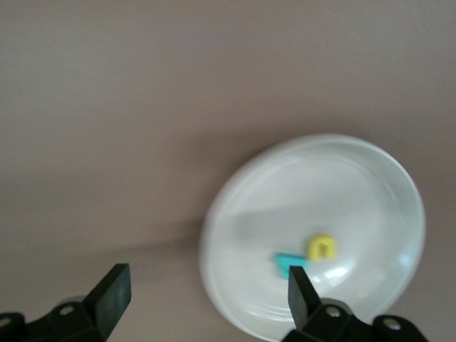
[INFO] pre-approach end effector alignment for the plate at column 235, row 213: Right by 1.6 cm and up by 1.7 cm
